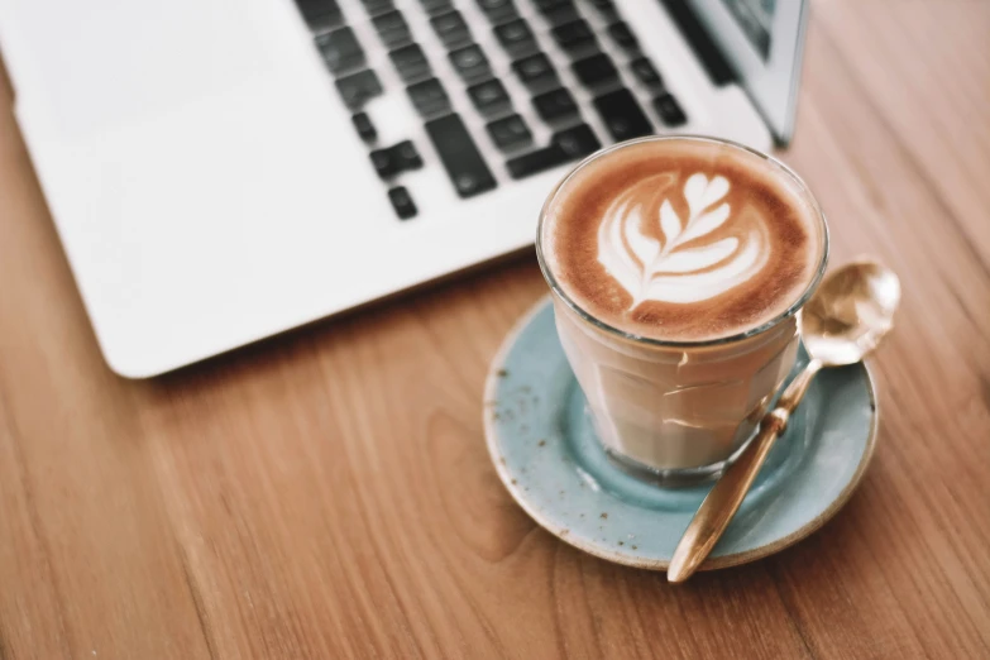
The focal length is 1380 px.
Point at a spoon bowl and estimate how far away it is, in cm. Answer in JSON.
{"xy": [850, 312], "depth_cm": 46.4}
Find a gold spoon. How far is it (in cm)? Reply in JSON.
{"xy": [826, 344], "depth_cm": 45.9}
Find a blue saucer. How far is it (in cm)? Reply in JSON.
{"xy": [640, 507], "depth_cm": 43.3}
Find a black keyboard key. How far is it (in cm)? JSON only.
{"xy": [555, 152], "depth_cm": 52.1}
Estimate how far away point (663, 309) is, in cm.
41.2
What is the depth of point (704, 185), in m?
0.44
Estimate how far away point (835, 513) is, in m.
0.42
